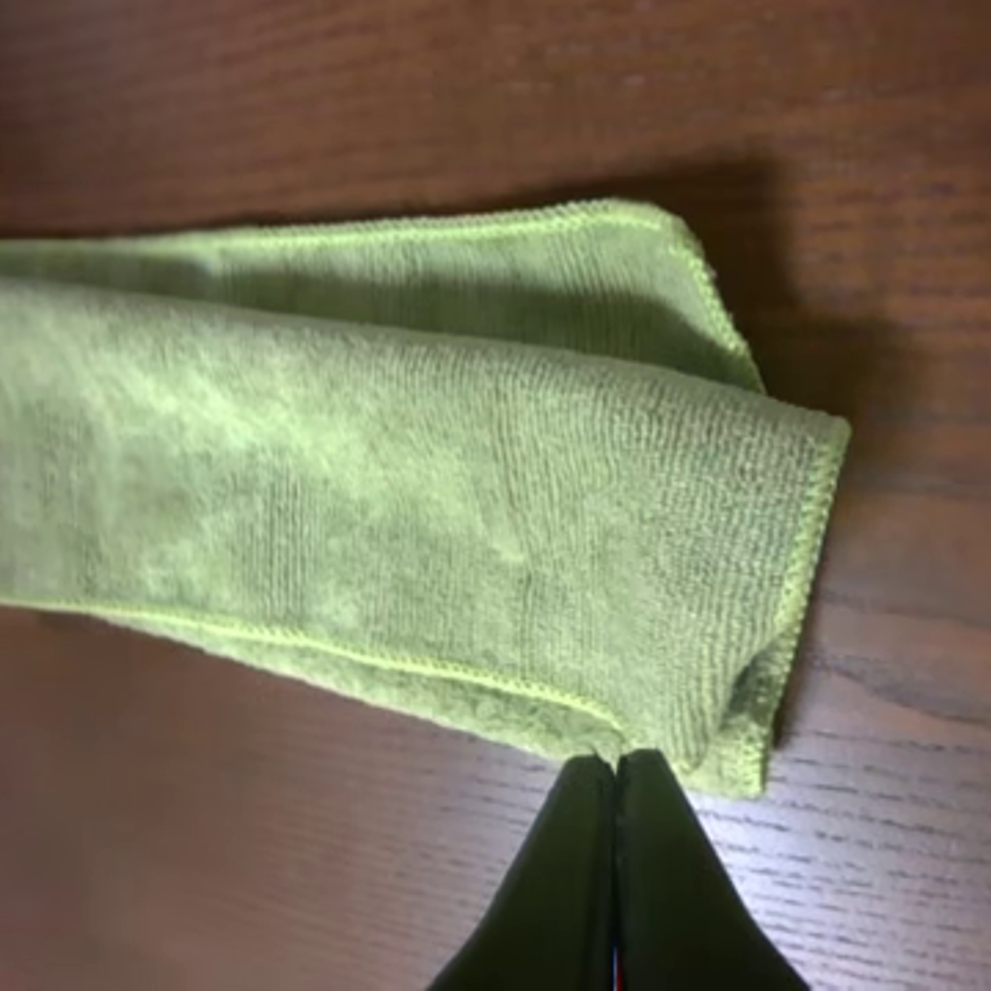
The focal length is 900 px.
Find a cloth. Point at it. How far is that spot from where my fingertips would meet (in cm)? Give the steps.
Where the fingertips would meet: at (600, 819), depth ~ 9.5 cm
Cloth: at (395, 455), depth ~ 20.6 cm
Ahead = object depth - fingertip depth = 20.6 - 9.5 = 11.1 cm
Right of the fingertips ~ -4.8 cm
Down from the fingertips ~ -4.3 cm
Total distance = sqrt(ahead**2 + right**2 + down**2) = sqrt(11.1**2 + (-4.8)**2 + (-4.3)**2) = 12.8 cm
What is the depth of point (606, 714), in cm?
20.4
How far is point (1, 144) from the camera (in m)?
0.27
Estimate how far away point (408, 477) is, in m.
0.21
